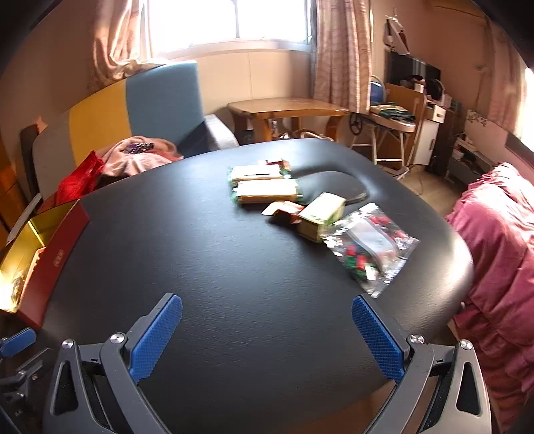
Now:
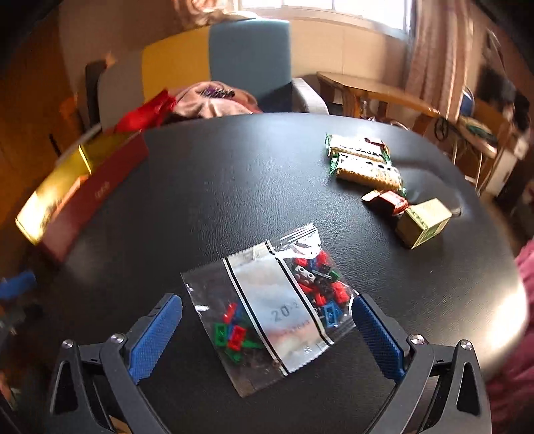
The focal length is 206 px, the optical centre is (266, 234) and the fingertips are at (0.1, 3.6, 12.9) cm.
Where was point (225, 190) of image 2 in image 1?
[156, 238]
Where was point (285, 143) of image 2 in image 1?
[198, 185]
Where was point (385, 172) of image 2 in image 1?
[282, 186]
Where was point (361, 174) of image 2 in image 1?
[259, 195]
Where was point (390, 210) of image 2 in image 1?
[289, 219]
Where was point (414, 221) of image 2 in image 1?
[308, 220]
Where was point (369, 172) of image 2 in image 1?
[267, 191]
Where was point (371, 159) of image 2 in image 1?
[268, 179]
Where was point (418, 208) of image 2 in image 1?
[309, 207]
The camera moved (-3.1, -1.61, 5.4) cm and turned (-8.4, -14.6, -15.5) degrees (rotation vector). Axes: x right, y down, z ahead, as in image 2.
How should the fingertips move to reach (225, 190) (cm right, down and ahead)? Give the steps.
In image 1: (156, 238)
Lens distortion: too large to triangulate
Depth by eye ≈ 24.3 cm
Right of the camera = (x - centre x) × depth / focal length = (225 - 266) × 24.3 / 206 = -4.8 cm
Down from the camera = (y - centre y) × depth / focal length = (190 - 234) × 24.3 / 206 = -5.2 cm
Offset = (right, down, depth) - fingertips = (-4.8, -5.2, 24.3) - (0.1, 3.6, 12.9) = (-4.9, -8.8, 11.4) cm
Between the fingers? no
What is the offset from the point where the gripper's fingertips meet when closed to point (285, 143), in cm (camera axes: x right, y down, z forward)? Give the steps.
In image 1: (198, 185)
Lens distortion: too large to triangulate
Depth by eye ≈ 31.5 cm
Right of the camera ≈ 3.2 cm
Down from the camera ≈ -14.9 cm
Offset = (right, down, depth) - fingertips = (3.2, -14.9, 31.5) - (0.1, 3.6, 12.9) = (3.1, -18.5, 18.6) cm
Between the fingers? no
